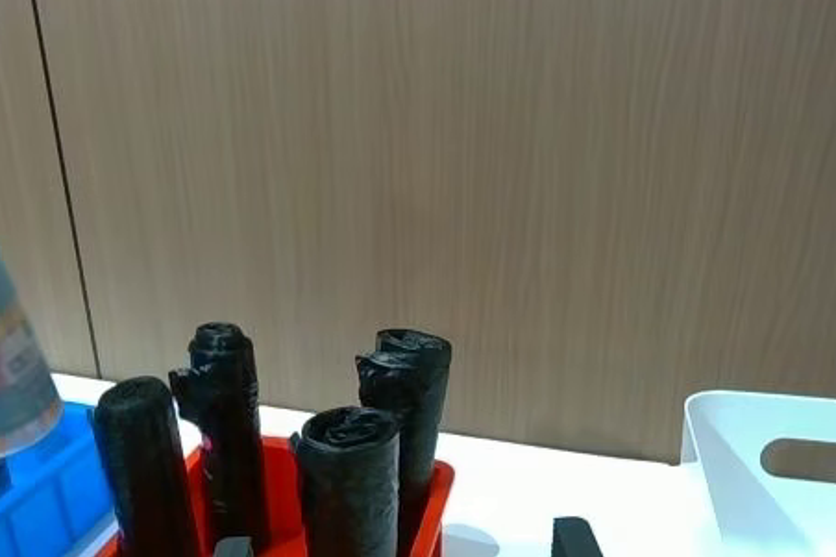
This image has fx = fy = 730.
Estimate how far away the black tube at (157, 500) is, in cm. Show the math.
Actual size ≈ 3.6 cm
Endpoints: (115, 507), (186, 496)
Size in the image = √((186 - 115)² + (507 - 496)²) = 72 px
Distance = focal length × actual size / size in the image = 730 × 3.6 / 72 = 36.5 cm
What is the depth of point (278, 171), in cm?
62.0
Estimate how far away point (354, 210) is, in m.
0.61
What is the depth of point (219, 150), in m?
0.63
